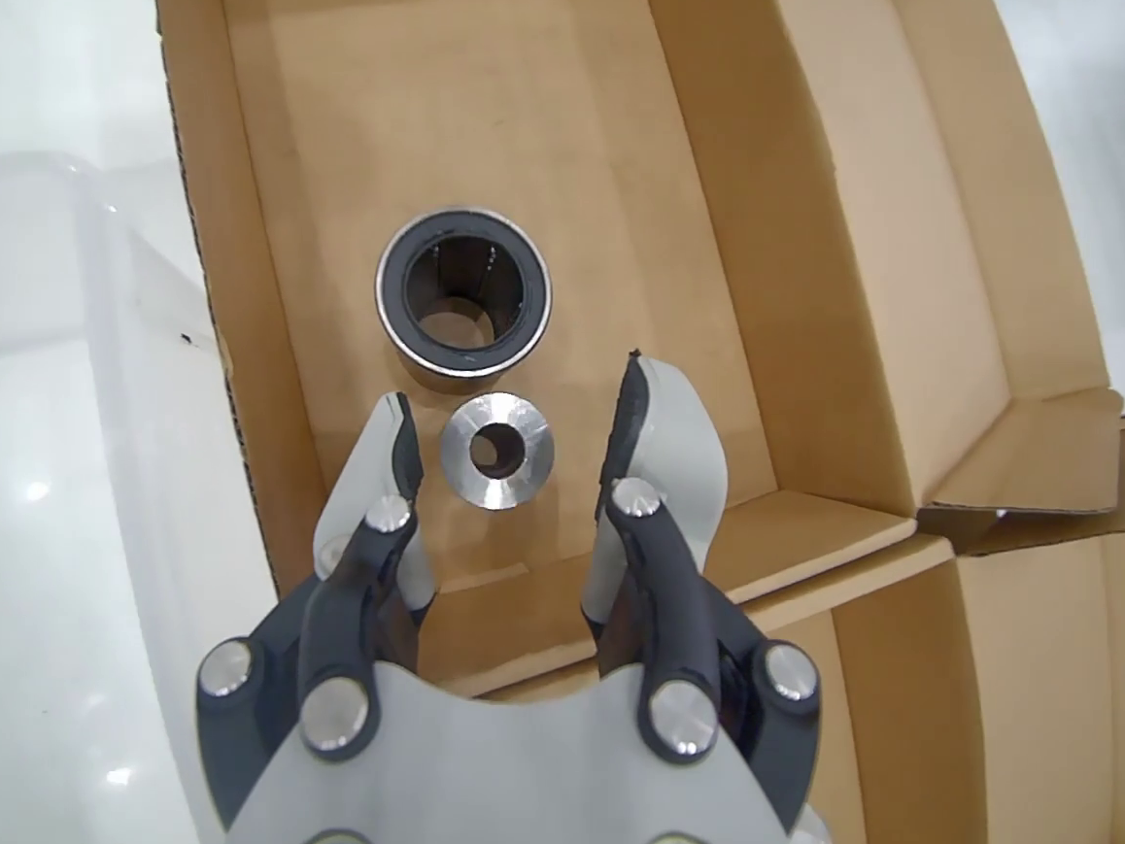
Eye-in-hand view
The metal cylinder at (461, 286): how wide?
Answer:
0.050 m
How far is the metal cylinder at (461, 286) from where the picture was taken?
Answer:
0.180 m
